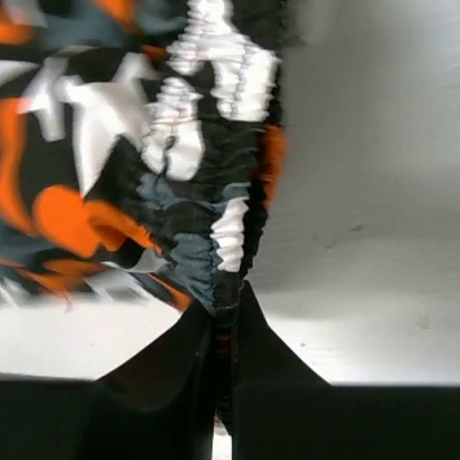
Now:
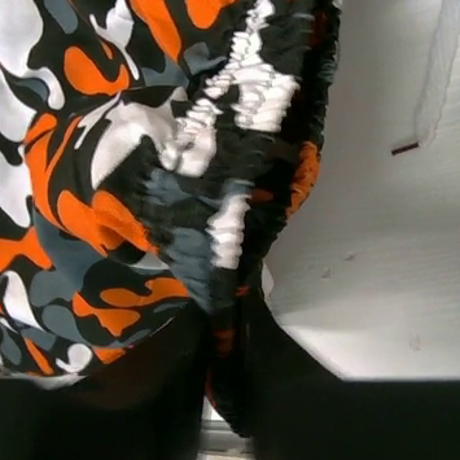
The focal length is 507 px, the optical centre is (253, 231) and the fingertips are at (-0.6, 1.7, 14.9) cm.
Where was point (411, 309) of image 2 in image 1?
[421, 286]
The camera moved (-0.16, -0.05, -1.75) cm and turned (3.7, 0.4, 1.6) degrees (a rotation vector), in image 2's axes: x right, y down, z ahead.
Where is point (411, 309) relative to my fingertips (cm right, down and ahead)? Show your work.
Match in image 1: (421, 286)
Lens distortion: small
Without the rotation = (421, 286) rotated by (-3.7, -0.4, -1.6) degrees = (420, 315)
Disparity in x = 420 - 411 = 9 px, too small to triangulate
Depth ~ 23.2 cm
Right of the camera = (x - centre x) * depth / focal length = (411 - 253) * 23.2 / 507 = 7.2 cm
Down from the camera = (y - centre y) * depth / focal length = (309 - 231) * 23.2 / 507 = 3.6 cm
From the fingertips = (right, down, depth) - fingertips = (7.2, 3.6, 23.2) - (-0.6, 1.7, 14.9) = (7.8, 1.9, 8.3) cm
Would closing now pinch that exact spot? no
